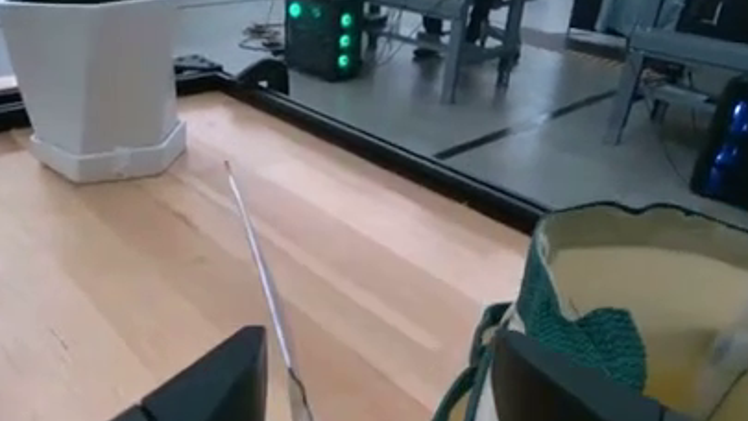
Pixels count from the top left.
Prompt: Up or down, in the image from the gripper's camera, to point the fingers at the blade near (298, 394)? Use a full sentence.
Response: In the gripper's camera frame, the direction toward the blade near (298, 394) is down.

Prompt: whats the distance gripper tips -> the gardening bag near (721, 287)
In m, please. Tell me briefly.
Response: The gardening bag sits 0.134m from the gripper's fingertips.

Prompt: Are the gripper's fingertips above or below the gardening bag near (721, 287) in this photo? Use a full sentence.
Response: The gripper's fingertips appear below the gardening bag near (721, 287) in the photo.

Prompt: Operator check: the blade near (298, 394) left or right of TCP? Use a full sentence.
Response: To bring the tool in line with the blade near (298, 394), nudge it left.

